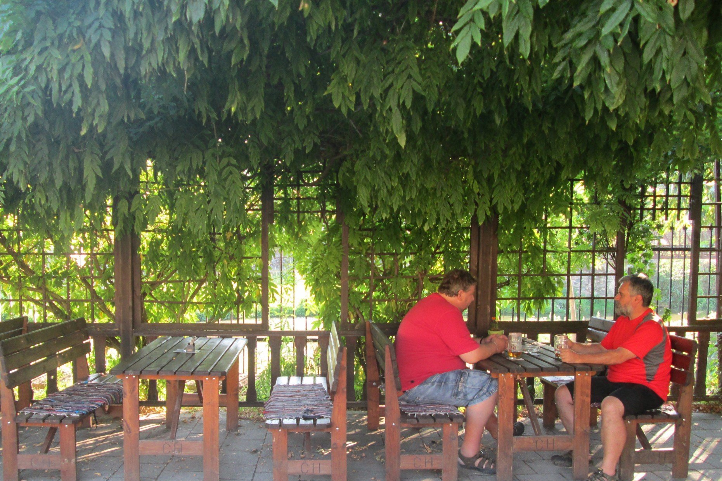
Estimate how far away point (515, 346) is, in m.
4.699
